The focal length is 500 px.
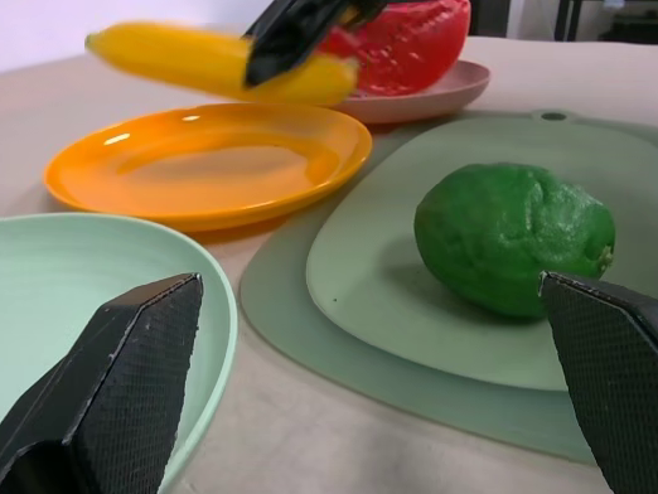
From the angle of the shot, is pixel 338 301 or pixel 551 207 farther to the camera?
pixel 338 301

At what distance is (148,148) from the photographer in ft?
1.132

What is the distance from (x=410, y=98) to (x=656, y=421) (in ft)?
1.041

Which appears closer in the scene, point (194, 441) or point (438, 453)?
point (194, 441)

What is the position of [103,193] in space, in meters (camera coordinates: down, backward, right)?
(-0.031, -0.289, -0.131)

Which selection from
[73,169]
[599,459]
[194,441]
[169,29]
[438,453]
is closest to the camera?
[599,459]

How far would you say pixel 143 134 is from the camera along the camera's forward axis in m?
0.350

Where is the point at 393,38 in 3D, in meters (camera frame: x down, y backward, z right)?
(-0.179, -0.424, 0.055)

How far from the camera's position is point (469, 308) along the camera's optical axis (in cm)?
18.6

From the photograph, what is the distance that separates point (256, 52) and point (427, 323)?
152 millimetres

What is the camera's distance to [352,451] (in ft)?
0.465

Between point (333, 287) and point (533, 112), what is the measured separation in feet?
0.926

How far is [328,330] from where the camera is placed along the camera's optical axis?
0.601ft

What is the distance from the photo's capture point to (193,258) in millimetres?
195

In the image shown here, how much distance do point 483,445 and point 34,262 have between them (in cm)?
19.6

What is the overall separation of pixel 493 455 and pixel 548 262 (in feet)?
0.196

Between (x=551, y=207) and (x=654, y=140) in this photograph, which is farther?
(x=654, y=140)

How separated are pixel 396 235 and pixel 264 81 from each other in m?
0.101

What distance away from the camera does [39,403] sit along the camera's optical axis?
6.1cm

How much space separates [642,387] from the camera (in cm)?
6.9

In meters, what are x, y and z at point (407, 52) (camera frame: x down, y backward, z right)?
(-0.168, -0.428, 0.068)

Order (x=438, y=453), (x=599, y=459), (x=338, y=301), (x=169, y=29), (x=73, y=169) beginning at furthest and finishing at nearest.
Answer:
(x=73, y=169)
(x=169, y=29)
(x=338, y=301)
(x=438, y=453)
(x=599, y=459)

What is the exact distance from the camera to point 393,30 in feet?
1.386
